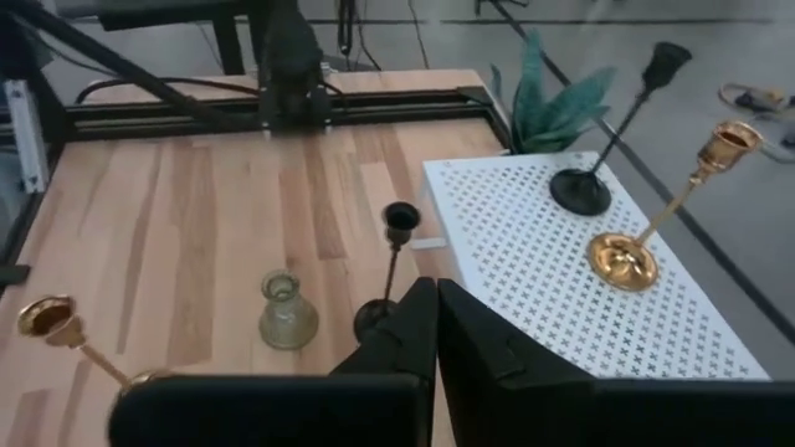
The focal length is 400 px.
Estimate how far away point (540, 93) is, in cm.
53.2
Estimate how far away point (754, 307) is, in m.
1.62
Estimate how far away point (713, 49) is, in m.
3.18
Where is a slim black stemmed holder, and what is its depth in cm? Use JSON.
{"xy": [578, 190], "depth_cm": 43.7}
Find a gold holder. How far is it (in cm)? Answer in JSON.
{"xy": [622, 261], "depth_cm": 38.5}
